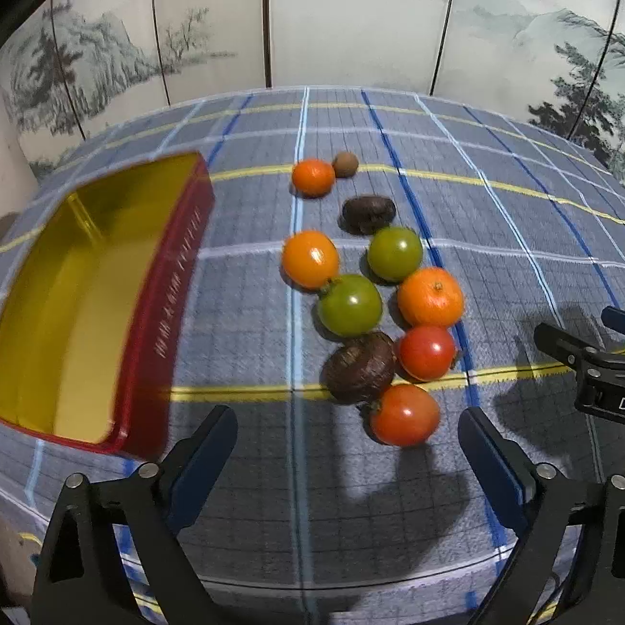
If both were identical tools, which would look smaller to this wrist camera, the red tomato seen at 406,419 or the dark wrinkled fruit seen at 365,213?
the dark wrinkled fruit
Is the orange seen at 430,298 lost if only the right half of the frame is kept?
no
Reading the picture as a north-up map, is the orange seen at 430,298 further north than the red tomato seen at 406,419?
yes
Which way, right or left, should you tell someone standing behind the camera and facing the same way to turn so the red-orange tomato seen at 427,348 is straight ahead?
right
